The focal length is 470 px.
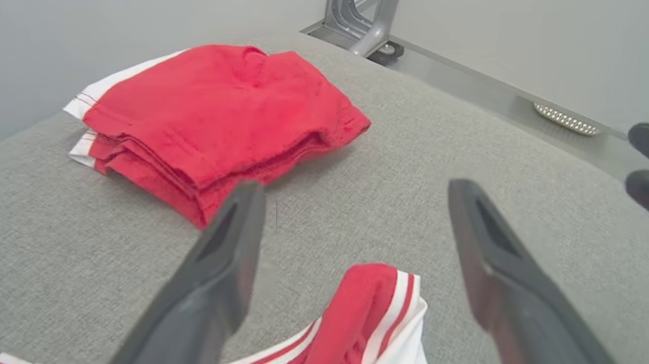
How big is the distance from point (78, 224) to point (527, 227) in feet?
1.032

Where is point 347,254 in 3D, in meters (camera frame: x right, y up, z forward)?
(0.016, -0.047, 0.306)

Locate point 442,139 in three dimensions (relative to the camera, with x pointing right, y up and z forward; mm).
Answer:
(109, 39, 420)

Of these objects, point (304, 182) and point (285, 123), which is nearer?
point (285, 123)

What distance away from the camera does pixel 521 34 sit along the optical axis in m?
1.009

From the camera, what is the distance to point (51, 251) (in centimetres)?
28.8

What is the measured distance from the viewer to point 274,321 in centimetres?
26.6

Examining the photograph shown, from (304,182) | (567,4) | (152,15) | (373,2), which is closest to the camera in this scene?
(304,182)

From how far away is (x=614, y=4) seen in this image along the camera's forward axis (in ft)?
2.865

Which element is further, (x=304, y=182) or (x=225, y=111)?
(x=304, y=182)

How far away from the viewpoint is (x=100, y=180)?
33.5 cm

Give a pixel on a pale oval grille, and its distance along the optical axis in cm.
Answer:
[566,118], 106.3 cm

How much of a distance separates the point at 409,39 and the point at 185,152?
0.992m

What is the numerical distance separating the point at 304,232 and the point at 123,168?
0.121 meters

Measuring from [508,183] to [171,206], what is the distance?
26.8cm

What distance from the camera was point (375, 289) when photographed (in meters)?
0.231

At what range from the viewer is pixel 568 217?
0.373 metres

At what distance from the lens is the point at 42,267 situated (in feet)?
0.918
